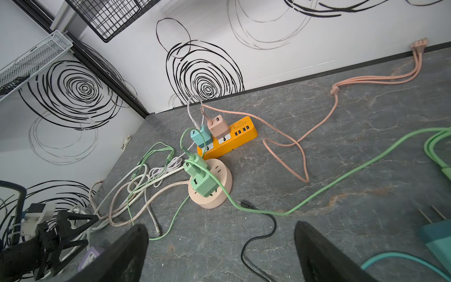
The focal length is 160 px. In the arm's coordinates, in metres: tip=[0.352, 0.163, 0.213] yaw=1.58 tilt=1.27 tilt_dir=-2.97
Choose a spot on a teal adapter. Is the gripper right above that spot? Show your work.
Teal adapter: pixel (196, 136)
Where the gripper would land: (286, 269)
Gap right in the picture ≈ -0.128 m
Gap up in the picture ≈ 0.242 m
Picture right, in the arm's axes = (cos(yaw), sin(yaw)) = (cos(1.58), sin(1.58)) = (-0.009, 1.000)
Picture up, in the arm's axes = (-sin(yaw), cos(yaw)) = (-1.000, -0.009)
Move = gap right × picture right + gap up × picture up = -0.128 × (-0.009, 1.000) + 0.242 × (-1.000, -0.009) = (-0.241, -0.130) m
Target = tip + move = (0.352, 0.163) + (-0.241, -0.130) = (0.111, 0.033) m
Length of the move = √((-0.241)² + (-0.130)²) = 0.274 m
Lined up (within 0.02 m)? 0.274 ≥ 0.02, so no
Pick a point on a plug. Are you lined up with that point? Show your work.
Plug: pixel (218, 126)
Where the gripper would land: (286, 269)
Gap right in the picture ≈ -0.070 m
Gap up in the picture ≈ 0.250 m
Picture right, in the arm's axes = (cos(yaw), sin(yaw)) = (cos(1.58), sin(1.58)) = (-0.009, 1.000)
Picture up, in the arm's axes = (-sin(yaw), cos(yaw)) = (-1.000, -0.009)
Move = gap right × picture right + gap up × picture up = -0.070 × (-0.009, 1.000) + 0.250 × (-1.000, -0.009) = (-0.249, -0.072) m
Target = tip + move = (0.352, 0.163) + (-0.249, -0.072) = (0.103, 0.091) m
Length of the move = √((-0.249)² + (-0.072)²) = 0.259 m
Lined up (within 0.02 m)? 0.259 ≥ 0.02, so no
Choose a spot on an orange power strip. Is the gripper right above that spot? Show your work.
Orange power strip: pixel (243, 131)
Where the gripper would land: (286, 269)
Gap right in the picture ≈ -0.022 m
Gap up in the picture ≈ 0.245 m
Picture right, in the arm's axes = (cos(yaw), sin(yaw)) = (cos(1.58), sin(1.58)) = (-0.009, 1.000)
Picture up, in the arm's axes = (-sin(yaw), cos(yaw)) = (-1.000, -0.009)
Move = gap right × picture right + gap up × picture up = -0.022 × (-0.009, 1.000) + 0.245 × (-1.000, -0.009) = (-0.245, -0.024) m
Target = tip + move = (0.352, 0.163) + (-0.245, -0.024) = (0.107, 0.139) m
Length of the move = √((-0.245)² + (-0.024)²) = 0.246 m
Lined up (within 0.02 m)? 0.246 ≥ 0.02, so no
